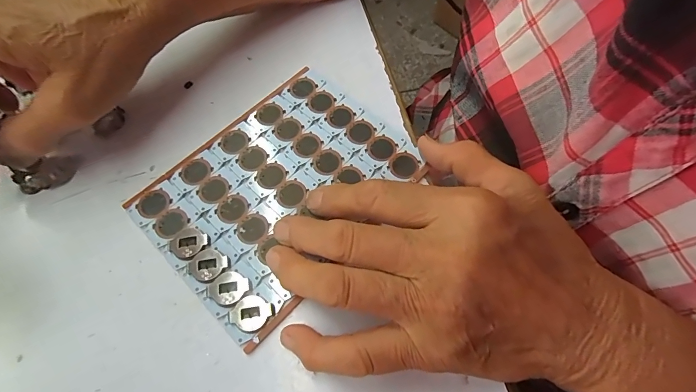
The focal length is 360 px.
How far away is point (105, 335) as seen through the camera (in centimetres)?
18.5

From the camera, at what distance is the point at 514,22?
0.212 m

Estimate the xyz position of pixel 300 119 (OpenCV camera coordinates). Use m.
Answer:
(-0.031, -0.050, 0.240)

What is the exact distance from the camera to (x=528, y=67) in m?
0.209

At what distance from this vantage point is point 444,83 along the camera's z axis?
1.250ft

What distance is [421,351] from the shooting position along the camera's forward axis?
15.1 centimetres

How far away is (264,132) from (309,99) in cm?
3.8

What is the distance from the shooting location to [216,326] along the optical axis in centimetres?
18.4

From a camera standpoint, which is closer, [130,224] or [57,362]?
[57,362]

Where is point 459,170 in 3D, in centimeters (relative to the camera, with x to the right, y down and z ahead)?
(6.2, -1.4, 20.0)

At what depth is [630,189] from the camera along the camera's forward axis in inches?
6.99

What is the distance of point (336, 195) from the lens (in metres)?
0.189

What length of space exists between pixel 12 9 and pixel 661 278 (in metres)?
0.341

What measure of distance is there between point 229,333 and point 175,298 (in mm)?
37

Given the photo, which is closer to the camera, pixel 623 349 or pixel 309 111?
pixel 623 349

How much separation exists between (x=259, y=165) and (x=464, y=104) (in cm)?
15.3

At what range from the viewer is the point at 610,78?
0.510ft

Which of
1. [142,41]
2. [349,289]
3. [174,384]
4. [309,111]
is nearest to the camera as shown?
[349,289]

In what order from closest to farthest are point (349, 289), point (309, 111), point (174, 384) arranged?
point (349, 289) → point (174, 384) → point (309, 111)

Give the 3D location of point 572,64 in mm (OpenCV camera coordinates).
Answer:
(117, -68, 189)

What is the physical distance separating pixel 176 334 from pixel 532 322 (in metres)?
0.170

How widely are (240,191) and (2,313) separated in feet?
0.450

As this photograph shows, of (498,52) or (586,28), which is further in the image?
(498,52)
